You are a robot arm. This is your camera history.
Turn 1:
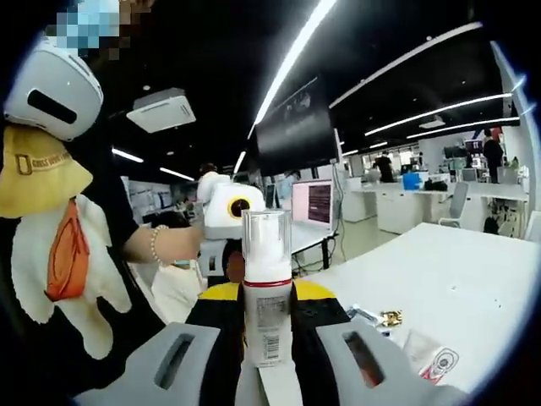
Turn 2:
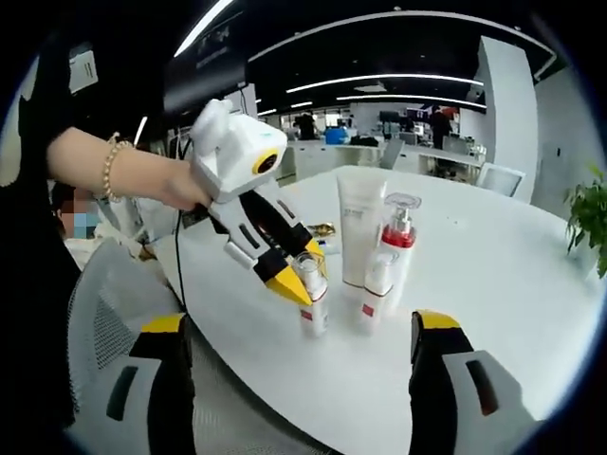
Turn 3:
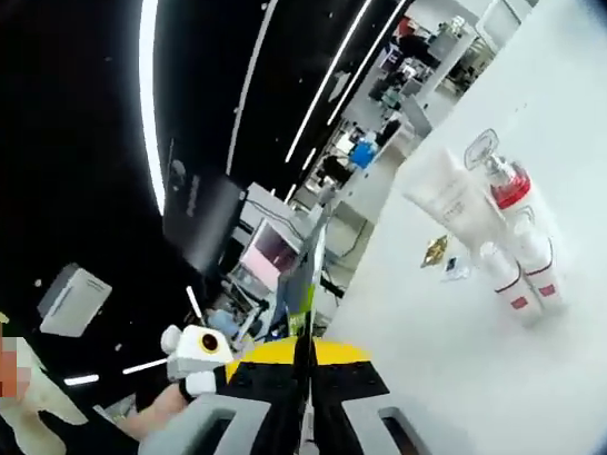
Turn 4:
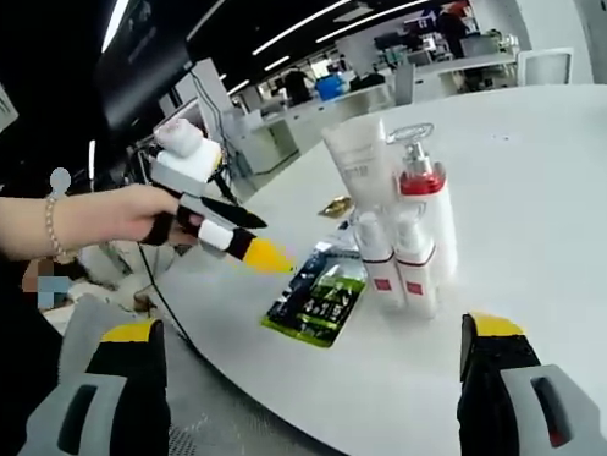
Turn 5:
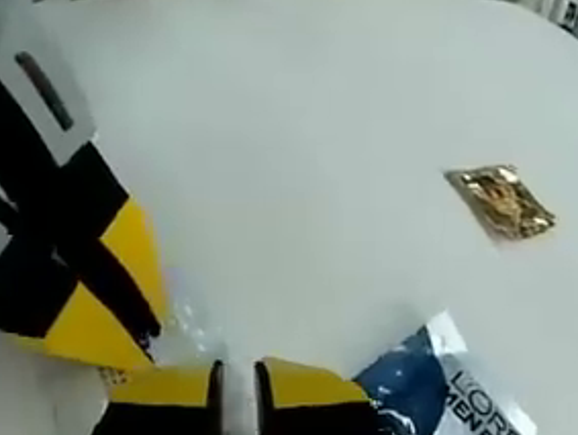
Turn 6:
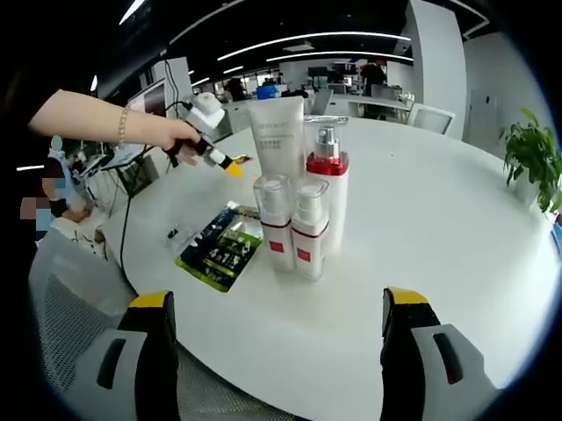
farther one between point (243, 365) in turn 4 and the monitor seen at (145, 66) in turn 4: the monitor seen at (145, 66) in turn 4
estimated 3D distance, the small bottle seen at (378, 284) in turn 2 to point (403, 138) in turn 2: 4.37 meters
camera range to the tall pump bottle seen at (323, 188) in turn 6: 0.14 meters
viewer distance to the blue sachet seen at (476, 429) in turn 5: 0.14 meters
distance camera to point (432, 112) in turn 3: 1.80 meters
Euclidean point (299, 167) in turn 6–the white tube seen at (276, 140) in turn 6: 0.04 meters
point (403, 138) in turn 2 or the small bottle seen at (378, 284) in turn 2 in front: the small bottle seen at (378, 284) in turn 2
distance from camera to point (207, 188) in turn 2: 0.17 meters
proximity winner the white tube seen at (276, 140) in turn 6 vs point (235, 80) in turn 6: the white tube seen at (276, 140) in turn 6
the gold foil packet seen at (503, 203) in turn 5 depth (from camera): 0.25 meters
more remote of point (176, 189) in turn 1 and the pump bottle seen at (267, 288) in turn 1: point (176, 189) in turn 1
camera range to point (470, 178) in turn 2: 2.30 meters
